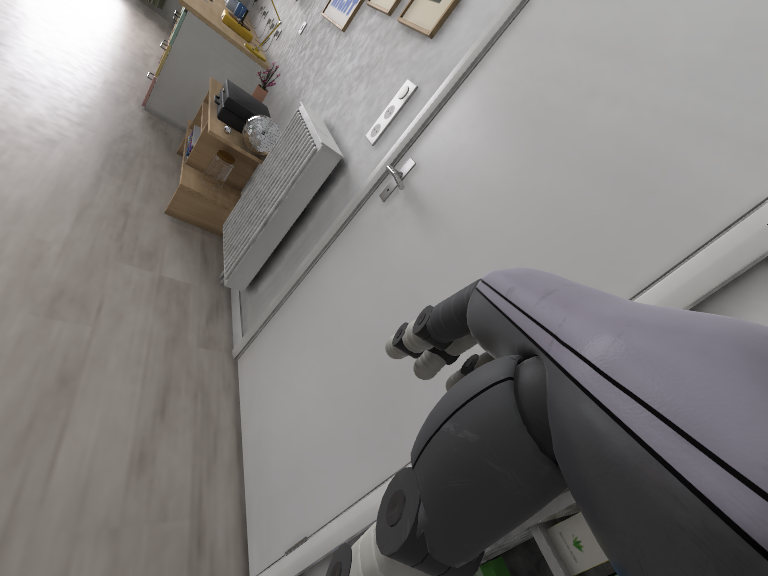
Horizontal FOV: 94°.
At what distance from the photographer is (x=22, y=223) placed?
1.29 m

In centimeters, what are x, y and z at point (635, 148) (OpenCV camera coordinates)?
(43.4, -24.1, 61.4)

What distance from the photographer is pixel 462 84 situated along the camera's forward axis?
3.295ft

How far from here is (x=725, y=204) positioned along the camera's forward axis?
503 millimetres

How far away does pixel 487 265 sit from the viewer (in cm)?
75.5

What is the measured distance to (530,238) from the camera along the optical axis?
0.70 metres

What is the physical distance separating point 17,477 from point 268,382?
2.057ft

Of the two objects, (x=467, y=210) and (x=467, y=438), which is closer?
(x=467, y=438)

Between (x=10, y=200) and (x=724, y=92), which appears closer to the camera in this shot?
(x=724, y=92)

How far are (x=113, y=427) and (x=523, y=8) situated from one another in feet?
5.30

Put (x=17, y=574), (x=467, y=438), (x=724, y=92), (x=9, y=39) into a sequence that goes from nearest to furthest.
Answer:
(x=467, y=438)
(x=724, y=92)
(x=17, y=574)
(x=9, y=39)

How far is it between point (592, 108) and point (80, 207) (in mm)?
1893

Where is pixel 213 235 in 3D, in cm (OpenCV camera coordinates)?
(-96.2, -29.6, 200.9)

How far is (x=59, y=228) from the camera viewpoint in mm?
1381

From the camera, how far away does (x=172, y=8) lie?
4510mm

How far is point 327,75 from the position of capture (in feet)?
5.86

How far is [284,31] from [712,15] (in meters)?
2.95

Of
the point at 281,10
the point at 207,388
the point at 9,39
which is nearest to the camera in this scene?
the point at 207,388

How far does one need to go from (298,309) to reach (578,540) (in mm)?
987

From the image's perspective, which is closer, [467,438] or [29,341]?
[467,438]

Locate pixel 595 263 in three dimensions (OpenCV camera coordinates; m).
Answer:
(0.358, -0.041, 0.602)

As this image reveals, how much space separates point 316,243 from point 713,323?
1.28 meters

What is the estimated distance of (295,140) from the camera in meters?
1.44
